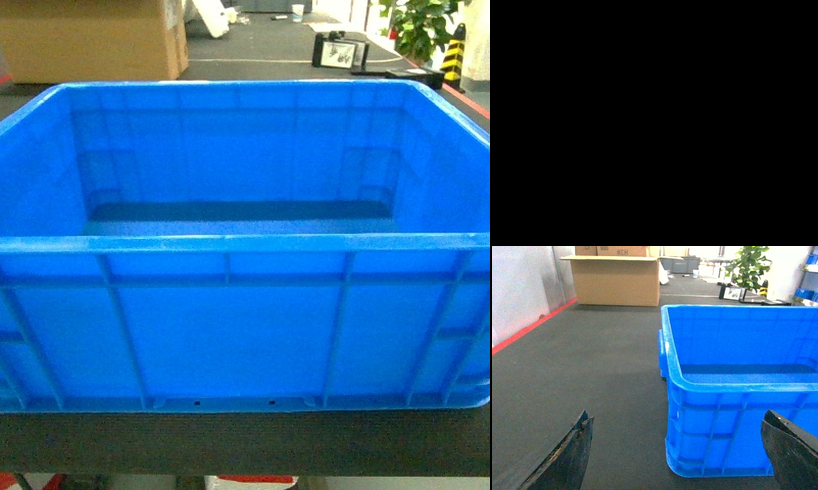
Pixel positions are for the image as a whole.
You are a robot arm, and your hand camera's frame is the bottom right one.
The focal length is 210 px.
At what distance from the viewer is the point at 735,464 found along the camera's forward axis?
0.944 ft

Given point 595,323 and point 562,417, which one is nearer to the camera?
point 562,417

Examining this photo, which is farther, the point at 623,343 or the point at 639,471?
the point at 623,343

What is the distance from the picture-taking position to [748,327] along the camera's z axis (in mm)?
507

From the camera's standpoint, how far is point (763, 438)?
10.4 cm

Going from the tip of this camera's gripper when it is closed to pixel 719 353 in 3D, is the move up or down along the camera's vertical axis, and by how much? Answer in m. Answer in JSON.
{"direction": "up", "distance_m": 0.075}

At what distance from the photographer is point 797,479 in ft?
0.27

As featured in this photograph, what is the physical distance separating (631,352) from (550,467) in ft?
1.97

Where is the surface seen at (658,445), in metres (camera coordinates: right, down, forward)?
(-0.002, 0.123, 0.349)

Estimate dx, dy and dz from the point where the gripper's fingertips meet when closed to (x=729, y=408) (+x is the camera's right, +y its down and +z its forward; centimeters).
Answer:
(6.7, 1.6, 12.6)

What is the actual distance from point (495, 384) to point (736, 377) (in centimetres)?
58.9

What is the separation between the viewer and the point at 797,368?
21.81 inches

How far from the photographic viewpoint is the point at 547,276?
3.290ft

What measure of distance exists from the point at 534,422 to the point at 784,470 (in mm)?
425

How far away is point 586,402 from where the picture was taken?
0.44 meters

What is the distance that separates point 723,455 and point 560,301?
1.18 m

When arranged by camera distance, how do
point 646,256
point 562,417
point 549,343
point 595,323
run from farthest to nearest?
point 646,256, point 595,323, point 549,343, point 562,417

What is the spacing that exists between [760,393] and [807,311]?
40.8cm

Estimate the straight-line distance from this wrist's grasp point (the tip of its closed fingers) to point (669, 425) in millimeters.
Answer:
187

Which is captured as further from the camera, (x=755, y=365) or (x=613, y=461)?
(x=755, y=365)

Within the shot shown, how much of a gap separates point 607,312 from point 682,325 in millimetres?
659

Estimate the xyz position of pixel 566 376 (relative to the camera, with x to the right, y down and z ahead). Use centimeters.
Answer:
(-23.9, 1.0, 52.7)

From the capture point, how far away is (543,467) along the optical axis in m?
0.07

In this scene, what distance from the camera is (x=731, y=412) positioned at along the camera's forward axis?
9.10 inches

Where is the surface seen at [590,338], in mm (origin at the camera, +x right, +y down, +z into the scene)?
(-255, -126, 753)

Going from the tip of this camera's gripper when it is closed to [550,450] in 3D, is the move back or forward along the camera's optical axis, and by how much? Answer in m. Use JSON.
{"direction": "back", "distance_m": 0.027}

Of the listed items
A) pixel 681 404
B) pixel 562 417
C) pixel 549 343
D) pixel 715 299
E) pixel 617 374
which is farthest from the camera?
pixel 715 299
